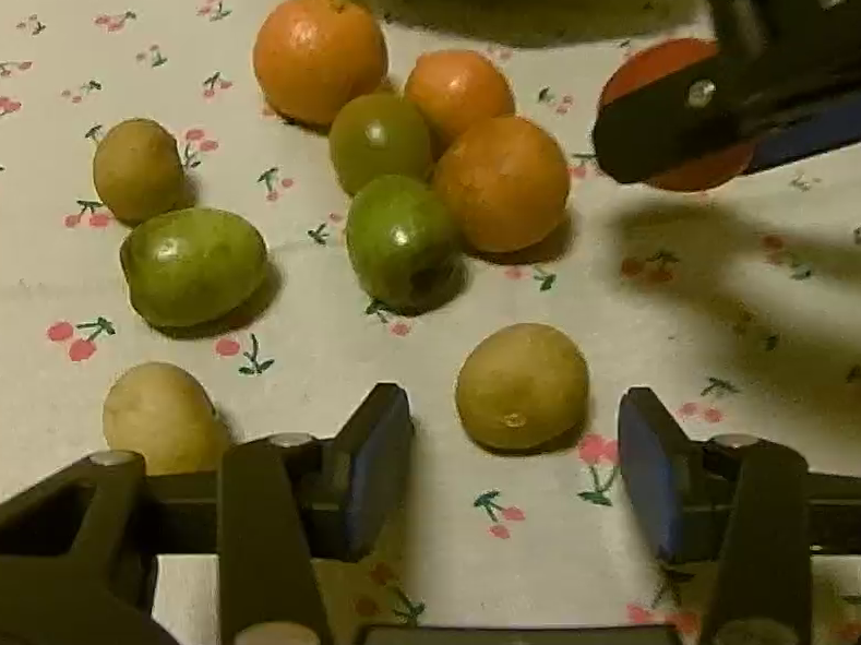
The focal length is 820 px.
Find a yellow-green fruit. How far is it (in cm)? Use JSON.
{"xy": [141, 181], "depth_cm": 19.3}
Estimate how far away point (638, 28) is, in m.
0.320
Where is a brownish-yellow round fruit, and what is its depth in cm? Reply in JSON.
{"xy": [523, 378], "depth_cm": 15.9}
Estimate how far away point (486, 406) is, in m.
0.159
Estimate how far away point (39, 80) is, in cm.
24.1
